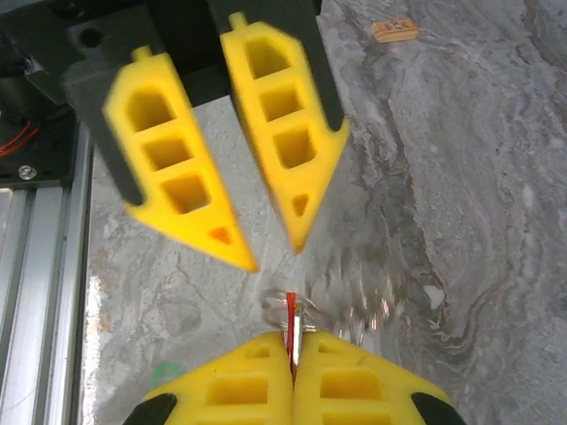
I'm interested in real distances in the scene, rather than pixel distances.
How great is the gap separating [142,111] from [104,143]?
0.013 meters

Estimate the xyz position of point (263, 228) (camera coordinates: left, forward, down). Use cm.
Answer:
(1.9, 35.2, 1.5)

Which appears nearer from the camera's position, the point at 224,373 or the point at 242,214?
the point at 224,373

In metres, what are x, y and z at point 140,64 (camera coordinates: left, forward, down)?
(0.036, 0.096, -0.038)

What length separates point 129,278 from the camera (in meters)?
0.314

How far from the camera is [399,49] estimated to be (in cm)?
52.4

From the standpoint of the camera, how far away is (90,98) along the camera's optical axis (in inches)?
3.74

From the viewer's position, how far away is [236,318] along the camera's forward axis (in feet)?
1.006

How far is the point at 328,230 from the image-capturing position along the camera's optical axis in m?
0.359

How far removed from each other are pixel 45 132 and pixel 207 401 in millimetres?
390

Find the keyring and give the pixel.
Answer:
[365,298]

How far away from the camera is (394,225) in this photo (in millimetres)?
371

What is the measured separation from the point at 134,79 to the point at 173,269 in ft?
0.812

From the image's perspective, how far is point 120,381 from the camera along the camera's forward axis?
0.274m

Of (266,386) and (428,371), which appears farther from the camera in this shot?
(428,371)

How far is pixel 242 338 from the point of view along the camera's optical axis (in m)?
0.300

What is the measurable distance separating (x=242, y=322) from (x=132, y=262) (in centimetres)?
10.7

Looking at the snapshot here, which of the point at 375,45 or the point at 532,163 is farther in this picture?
the point at 375,45

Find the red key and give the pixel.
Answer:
(290, 310)
